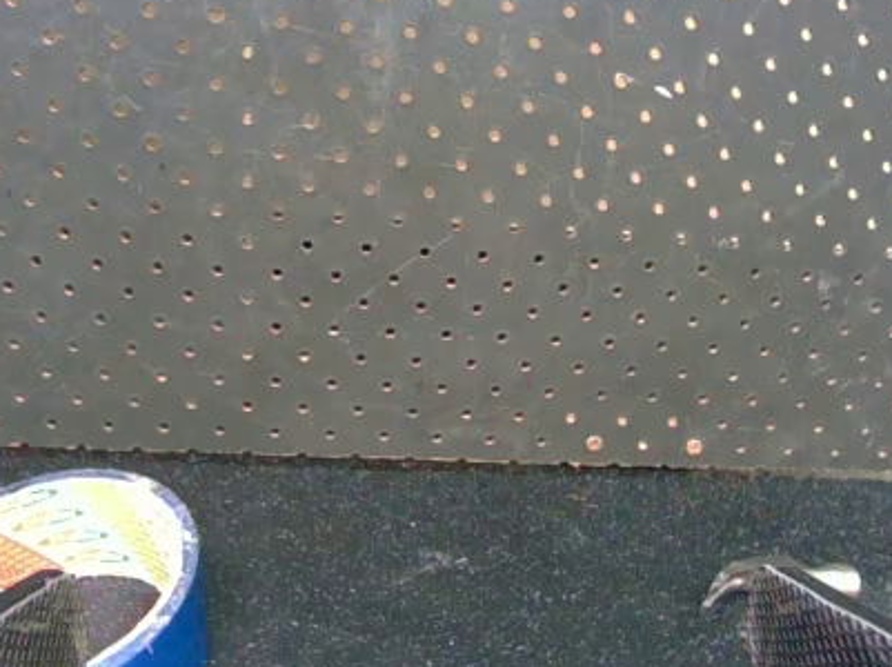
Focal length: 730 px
### What lateral correction lines the TCP up with the pegboard @ <606, 205> (centimetres)? Count right as positive.
7.8

### How far laterally do the gripper fingers have to travel to be aligned with the tape roll @ <96, 523> (centimetres)? Positive means right.
-12.1

### What distance separates the tape roll @ <96, 523> from the camera (centimetres)?
26.8

### Quick one: depth of the pegboard @ <606, 205> (centimetres)?
31.8

